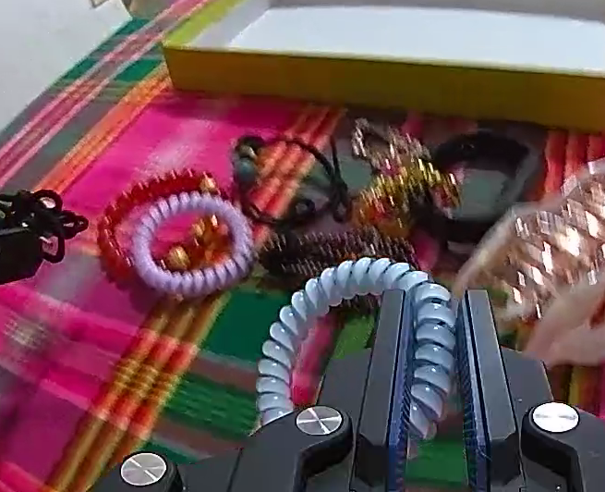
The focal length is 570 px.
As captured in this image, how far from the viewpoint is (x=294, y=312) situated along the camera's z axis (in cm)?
14.6

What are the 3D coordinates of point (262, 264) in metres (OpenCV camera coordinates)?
(-0.016, 0.007, 0.233)

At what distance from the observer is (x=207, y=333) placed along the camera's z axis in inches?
8.75

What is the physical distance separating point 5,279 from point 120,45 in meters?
0.338

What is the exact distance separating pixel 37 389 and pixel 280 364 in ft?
0.453

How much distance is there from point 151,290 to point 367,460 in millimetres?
183

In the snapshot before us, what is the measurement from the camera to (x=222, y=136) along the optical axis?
321 mm

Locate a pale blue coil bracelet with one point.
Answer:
(340, 313)

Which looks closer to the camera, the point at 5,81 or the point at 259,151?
the point at 259,151

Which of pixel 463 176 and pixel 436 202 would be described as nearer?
pixel 436 202

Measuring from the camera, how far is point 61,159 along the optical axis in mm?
348

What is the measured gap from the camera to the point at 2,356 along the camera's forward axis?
23.7cm

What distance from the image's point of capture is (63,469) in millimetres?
191

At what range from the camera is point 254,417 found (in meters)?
0.191

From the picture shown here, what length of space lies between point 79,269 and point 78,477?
11.1cm

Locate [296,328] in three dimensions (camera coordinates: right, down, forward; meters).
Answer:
(-0.002, 0.021, 0.145)

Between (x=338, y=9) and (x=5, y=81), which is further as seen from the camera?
(x=5, y=81)

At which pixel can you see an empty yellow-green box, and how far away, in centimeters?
(395, 87), 29.2 centimeters

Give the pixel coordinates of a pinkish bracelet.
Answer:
[573,257]

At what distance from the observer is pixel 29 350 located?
0.236 m
